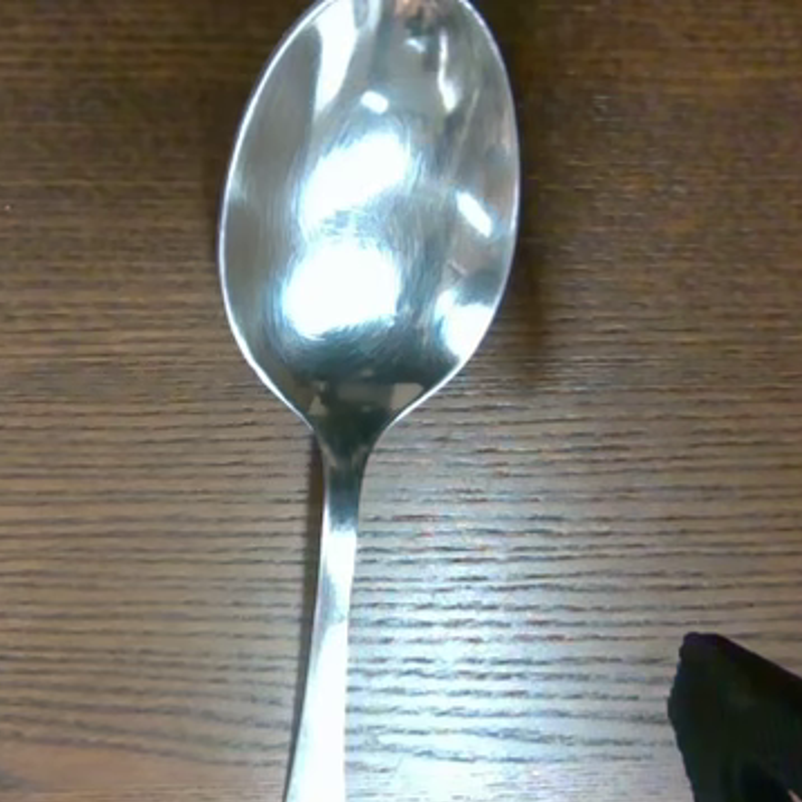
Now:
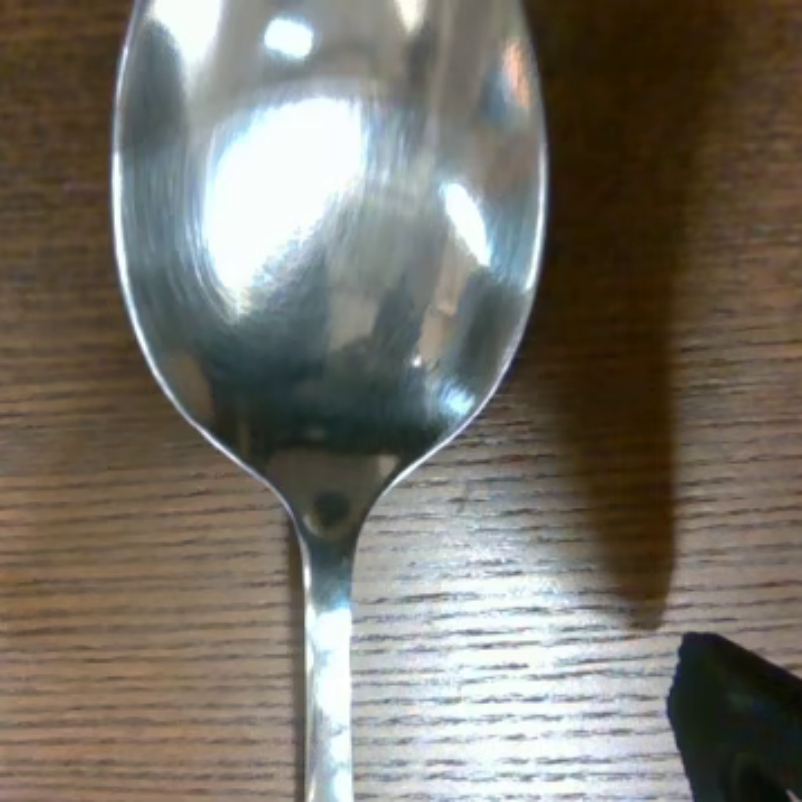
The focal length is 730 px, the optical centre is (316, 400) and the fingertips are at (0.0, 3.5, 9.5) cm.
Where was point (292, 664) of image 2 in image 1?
[305, 569]
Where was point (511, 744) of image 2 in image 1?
[470, 646]
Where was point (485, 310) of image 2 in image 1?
[480, 275]
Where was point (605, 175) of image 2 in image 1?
[538, 198]
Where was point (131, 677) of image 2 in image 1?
[174, 576]
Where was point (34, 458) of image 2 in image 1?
[121, 389]
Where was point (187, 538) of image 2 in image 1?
[232, 460]
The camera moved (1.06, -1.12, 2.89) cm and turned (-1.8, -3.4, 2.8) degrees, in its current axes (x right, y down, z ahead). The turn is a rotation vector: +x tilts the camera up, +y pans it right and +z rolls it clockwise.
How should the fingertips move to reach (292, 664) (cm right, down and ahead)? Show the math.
In image 1: (305, 569)
Lens distortion: small
With the camera's turn undone = (305, 569) rotated by (1.8, 3.4, -2.8) degrees = (356, 544)
Parallax in y = 544 - 664 = -120 px
Pixels from centre = 544 - 400 = 144 px
Depth = (focal length * move down - pixels from centre * move ahead) / parallax = (730 * (-1.12) - 144 * 2.89) / (-120) = (-817.6 - 416.16) / (-120) = -1233.76 / (-120) = 10.3 cm
Right of the camera = (x - centre x) * depth / focal length = (292 - 316) * 10.3 / 730 = -0.3 cm
Down from the camera = (y - centre y) * depth / focal length = (664 - 400) * 10.3 / 730 = 3.7 cm
From the fingertips = (right, down, depth) - fingertips = (-0.3, 3.7, 10.3) - (0.0, 3.5, 9.5) = (-0.3, 0.2, 0.8) cm
Between the fingers? maybe
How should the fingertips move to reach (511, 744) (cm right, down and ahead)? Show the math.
In image 1: (470, 646)
Lens distortion: small
With the camera's turn undone = (470, 646) rotated by (1.8, 3.4, -2.8) degrees = (526, 615)
Parallax in y = 615 - 744 = -129 px
Pixels from centre = 615 - 400 = 215 px
Depth = (focal length * move down - pixels from centre * move ahead) / parallax = (730 * (-1.12) - 215 * 2.89) / (-129) = (-817.6 - 621.35) / (-129) = -1438.95 / (-129) = 11.2 cm
Right of the camera = (x - centre x) * depth / focal length = (511 - 316) * 11.2 / 730 = 3.0 cm
Down from the camera = (y - centre y) * depth / focal length = (744 - 400) * 11.2 / 730 = 5.3 cm
From the fingertips = (right, down, depth) - fingertips = (3.0, 5.3, 11.2) - (0.0, 3.5, 9.5) = (3.0, 1.8, 1.7) cm
Between the fingers? no
